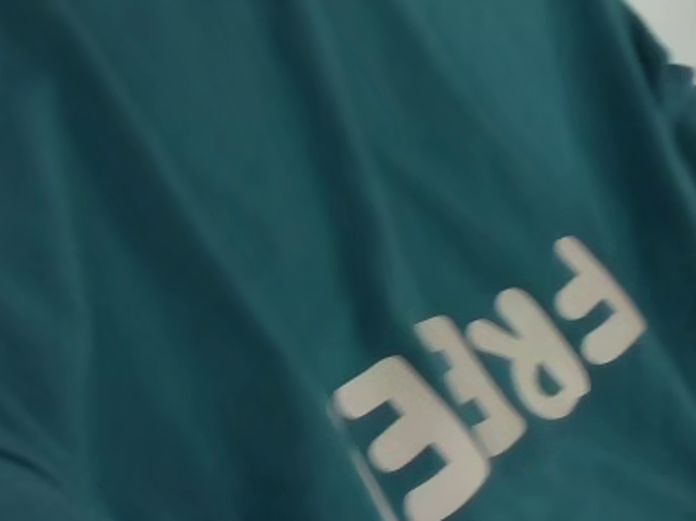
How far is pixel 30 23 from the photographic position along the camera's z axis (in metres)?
0.370

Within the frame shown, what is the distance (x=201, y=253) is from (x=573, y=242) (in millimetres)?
165

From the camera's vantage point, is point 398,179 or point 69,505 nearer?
point 69,505

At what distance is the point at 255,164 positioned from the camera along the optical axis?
15.35 inches

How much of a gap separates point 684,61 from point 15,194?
381mm

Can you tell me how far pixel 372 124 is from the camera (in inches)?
17.12

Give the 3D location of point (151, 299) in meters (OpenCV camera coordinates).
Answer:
(-0.060, 0.012, 0.342)

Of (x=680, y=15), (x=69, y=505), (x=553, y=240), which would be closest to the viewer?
(x=69, y=505)

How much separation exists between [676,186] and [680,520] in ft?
0.504

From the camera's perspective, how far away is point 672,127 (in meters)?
0.535

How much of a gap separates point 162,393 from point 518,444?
0.443 feet

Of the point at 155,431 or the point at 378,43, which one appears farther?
the point at 378,43

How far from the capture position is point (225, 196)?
14.68 inches

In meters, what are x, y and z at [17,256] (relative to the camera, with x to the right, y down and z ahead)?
(-0.096, -0.001, 0.324)

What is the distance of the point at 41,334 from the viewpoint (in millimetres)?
316

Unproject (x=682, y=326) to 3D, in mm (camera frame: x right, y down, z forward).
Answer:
(139, 28, 472)

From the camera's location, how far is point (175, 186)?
0.365 m

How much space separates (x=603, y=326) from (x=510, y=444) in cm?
7.1

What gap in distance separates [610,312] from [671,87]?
5.97 inches

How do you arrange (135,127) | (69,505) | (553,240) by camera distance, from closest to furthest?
(69,505)
(135,127)
(553,240)

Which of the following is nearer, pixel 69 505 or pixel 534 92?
pixel 69 505

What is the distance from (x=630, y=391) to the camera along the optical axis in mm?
429

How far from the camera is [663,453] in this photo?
1.400ft
